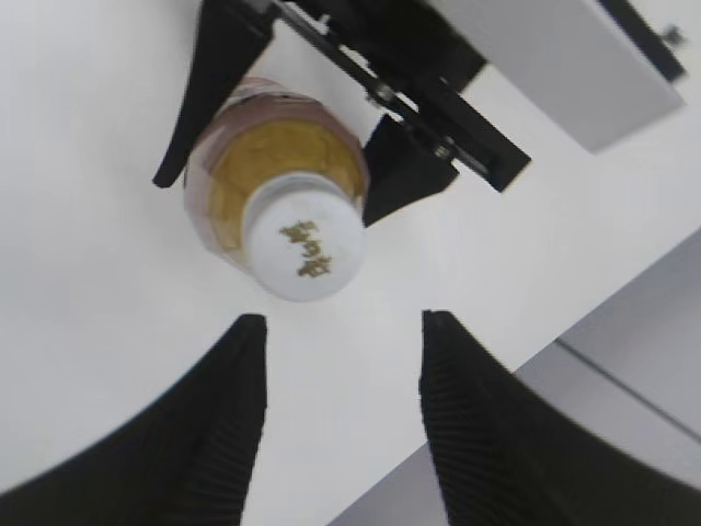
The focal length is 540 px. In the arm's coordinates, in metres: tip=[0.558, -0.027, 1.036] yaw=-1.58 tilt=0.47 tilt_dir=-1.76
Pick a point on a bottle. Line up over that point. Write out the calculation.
Bottle: pixel (237, 166)
Going straight down, the gripper lands at: (287, 279)
Error right in the picture ≈ 0.004 m
Error up in the picture ≈ 0.014 m
Picture right, in the arm's axes = (cos(yaw), sin(yaw)) = (cos(-1.58), sin(-1.58)) = (-0.009, -1.000)
Picture up, in the arm's axes = (-sin(yaw), cos(yaw)) = (1.000, -0.009)
Move = error right * picture right + error up * picture up = 0.004 * (-0.009, -1.000) + 0.014 * (1.000, -0.009) = (0.014, -0.004) m
New position = tip + move = (0.558, -0.027) + (0.014, -0.004) = (0.572, -0.031) m
Distance to move = sqrt(0.014^2 + (-0.004)^2) = 0.015 m
Already lined up (within 0.02 m)? 0.015 < 0.02, so yes
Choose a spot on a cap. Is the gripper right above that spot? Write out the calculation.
Cap: pixel (303, 247)
Going straight down, the gripper lands at: (287, 279)
Error right in the picture ≈ 0.005 m
Error up in the picture ≈ 0.009 m
Picture right, in the arm's axes = (cos(yaw), sin(yaw)) = (cos(-1.58), sin(-1.58)) = (-0.009, -1.000)
Picture up, in the arm's axes = (-sin(yaw), cos(yaw)) = (1.000, -0.009)
Move = error right * picture right + error up * picture up = 0.005 * (-0.009, -1.000) + 0.009 * (1.000, -0.009) = (0.009, -0.005) m
New position = tip + move = (0.558, -0.027) + (0.009, -0.005) = (0.567, -0.032) m
Distance to move = sqrt(0.009^2 + (-0.005)^2) = 0.010 m
Lined up (within 0.02 m)? 0.010 < 0.02, so yes
